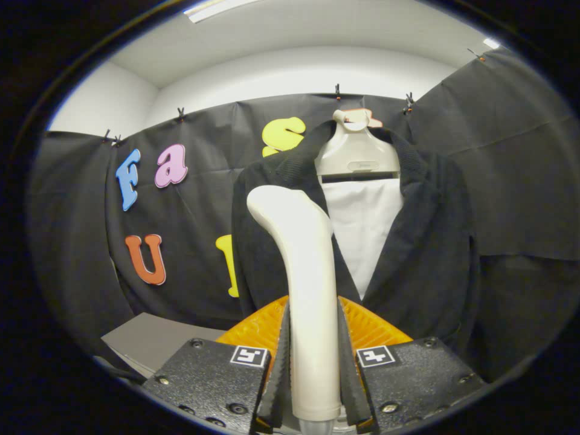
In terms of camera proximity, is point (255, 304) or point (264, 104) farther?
point (264, 104)

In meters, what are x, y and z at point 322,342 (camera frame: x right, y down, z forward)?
(0.016, 0.085, 0.091)

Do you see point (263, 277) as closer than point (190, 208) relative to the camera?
Yes

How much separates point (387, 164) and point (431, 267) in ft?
0.635

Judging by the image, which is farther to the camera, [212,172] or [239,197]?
[212,172]

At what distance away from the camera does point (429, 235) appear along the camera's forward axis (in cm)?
22.3

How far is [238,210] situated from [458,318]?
430 mm

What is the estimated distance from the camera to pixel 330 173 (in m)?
0.275

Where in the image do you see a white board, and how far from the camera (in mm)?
[364, 226], 253 mm

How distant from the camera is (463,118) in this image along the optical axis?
361 millimetres

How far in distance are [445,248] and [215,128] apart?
36.02 inches

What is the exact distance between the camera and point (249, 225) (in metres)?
0.280

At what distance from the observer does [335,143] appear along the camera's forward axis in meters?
0.286

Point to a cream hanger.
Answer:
[356, 154]

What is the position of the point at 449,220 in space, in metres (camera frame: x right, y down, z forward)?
(0.236, 0.003, 0.220)

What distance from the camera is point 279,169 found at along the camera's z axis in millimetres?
265

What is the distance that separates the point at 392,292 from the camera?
8.94 inches

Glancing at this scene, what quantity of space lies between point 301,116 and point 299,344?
0.889m

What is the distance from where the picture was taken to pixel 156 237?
29.04 inches

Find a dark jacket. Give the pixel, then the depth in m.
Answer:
(433, 242), 0.222 m

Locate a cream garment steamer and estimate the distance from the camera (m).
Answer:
(303, 266), 0.122 m
